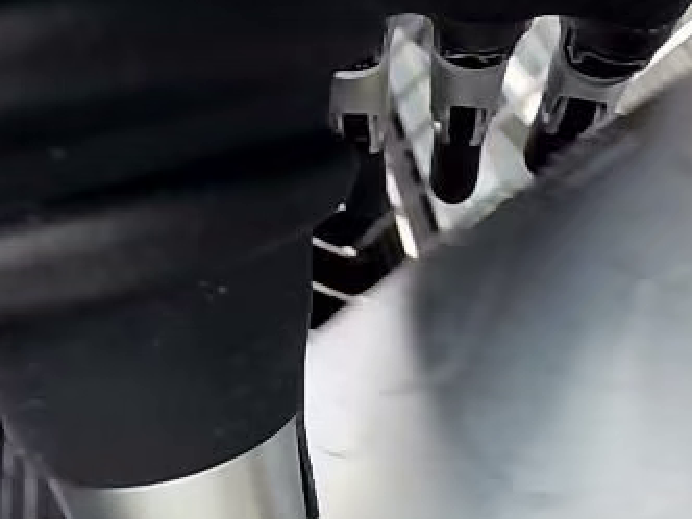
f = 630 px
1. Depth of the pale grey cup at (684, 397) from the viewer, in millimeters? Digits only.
85
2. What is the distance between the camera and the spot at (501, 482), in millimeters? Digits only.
92
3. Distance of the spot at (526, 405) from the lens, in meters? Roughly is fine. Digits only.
0.09
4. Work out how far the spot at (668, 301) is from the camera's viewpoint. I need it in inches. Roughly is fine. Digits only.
4
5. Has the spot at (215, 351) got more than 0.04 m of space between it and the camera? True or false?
true
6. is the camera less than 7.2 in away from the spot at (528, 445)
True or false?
true
